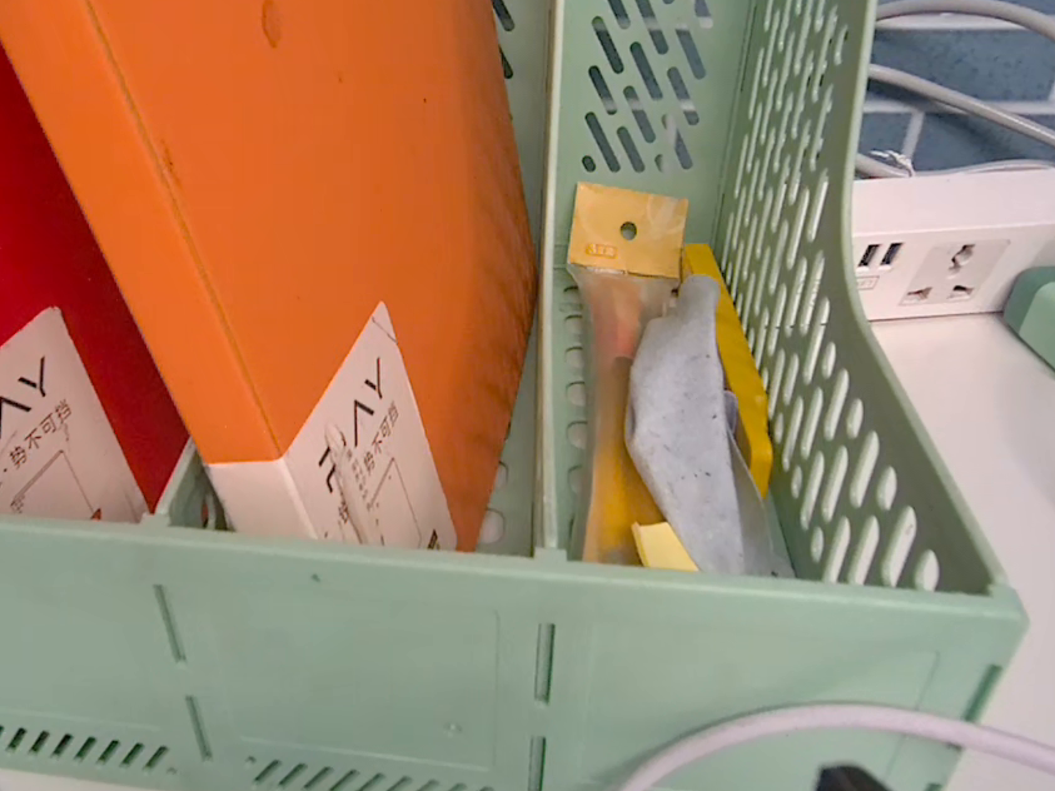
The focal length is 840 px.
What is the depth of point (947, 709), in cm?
15.9
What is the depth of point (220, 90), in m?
0.160
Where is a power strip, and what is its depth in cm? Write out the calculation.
Position in the image: (946, 235)
Edges: (1000, 171), (1008, 294)
Span in pixels = √((1008 − 1000)² + (294 − 171)²) = 123 px
Real span ≈ 4.9 cm
Distance from the camera = focal length × real span / span in pixels = 840 × 4.9 / 123 = 33.5 cm
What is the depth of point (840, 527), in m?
0.225
